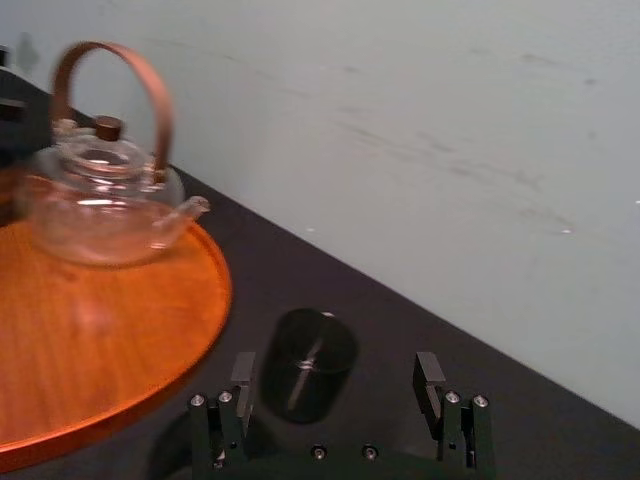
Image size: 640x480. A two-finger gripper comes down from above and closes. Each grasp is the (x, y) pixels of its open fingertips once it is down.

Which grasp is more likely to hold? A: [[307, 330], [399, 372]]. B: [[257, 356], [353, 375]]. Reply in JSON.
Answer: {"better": "B", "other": "finger_hits_object"}

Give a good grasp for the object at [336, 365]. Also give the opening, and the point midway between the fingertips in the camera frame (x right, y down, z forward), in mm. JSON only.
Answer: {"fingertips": [[255, 342], [357, 389]], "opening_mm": 88, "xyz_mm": [-13, 94, 309]}

